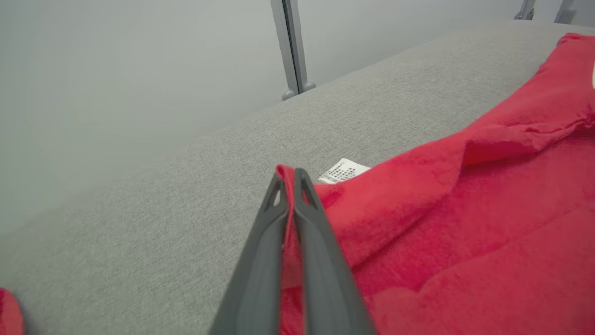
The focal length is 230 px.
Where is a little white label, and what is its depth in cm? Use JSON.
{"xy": [346, 169], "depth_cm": 19.9}
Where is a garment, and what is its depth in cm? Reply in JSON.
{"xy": [463, 220], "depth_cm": 14.9}
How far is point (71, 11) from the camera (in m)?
0.375
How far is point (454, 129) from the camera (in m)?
0.213
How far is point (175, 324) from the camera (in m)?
0.138
